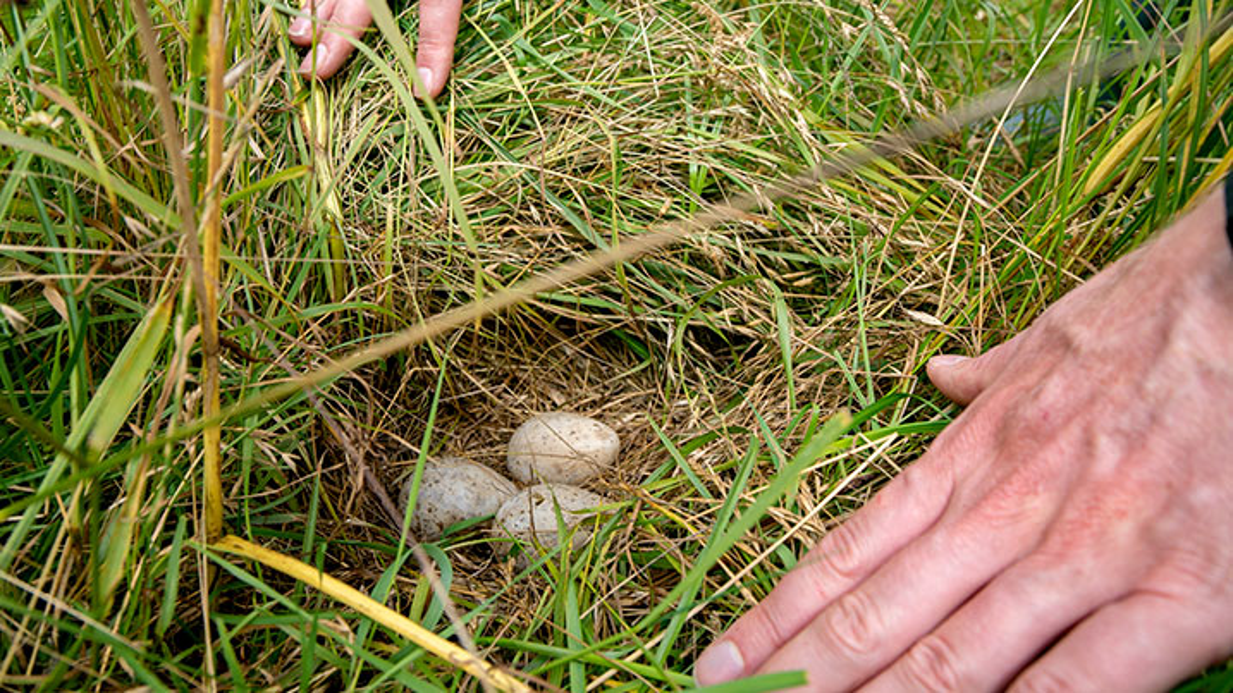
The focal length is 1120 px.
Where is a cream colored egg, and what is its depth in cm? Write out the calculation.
Location: (561, 449)
Opposite edges: (508, 454), (619, 444)
Apparent span = sqrt((619 - 508)**2 + (454 - 444)**2) = 111 px
Actual span ~ 3.6 cm
Depth = focal length * actual span / apparent span = 1120 * 3.6 / 111 = 36.3 cm
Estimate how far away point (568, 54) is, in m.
0.413
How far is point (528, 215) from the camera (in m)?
0.382
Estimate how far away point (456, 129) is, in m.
0.399
